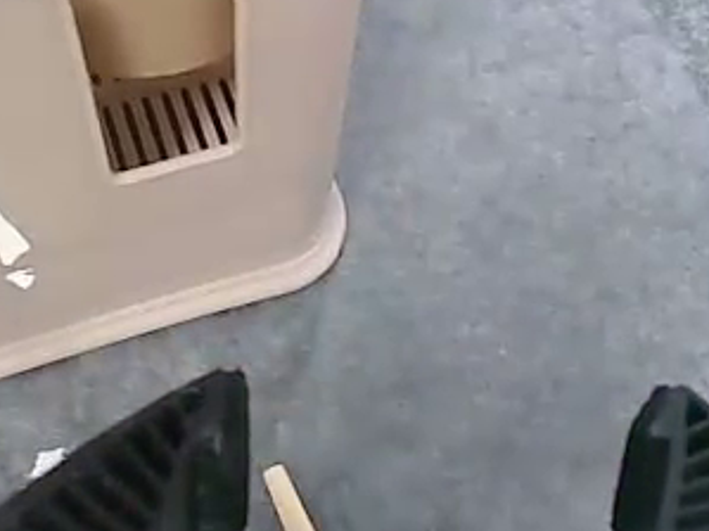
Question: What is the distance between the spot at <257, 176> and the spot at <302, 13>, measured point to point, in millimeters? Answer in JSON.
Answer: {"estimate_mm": 44}

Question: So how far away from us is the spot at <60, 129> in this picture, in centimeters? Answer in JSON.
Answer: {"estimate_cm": 16}

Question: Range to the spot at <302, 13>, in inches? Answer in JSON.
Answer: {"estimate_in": 6}

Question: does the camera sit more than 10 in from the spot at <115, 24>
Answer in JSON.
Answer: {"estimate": false}

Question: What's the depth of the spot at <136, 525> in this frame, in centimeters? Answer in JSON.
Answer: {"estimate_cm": 10}

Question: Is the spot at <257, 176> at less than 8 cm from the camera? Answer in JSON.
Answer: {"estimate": false}

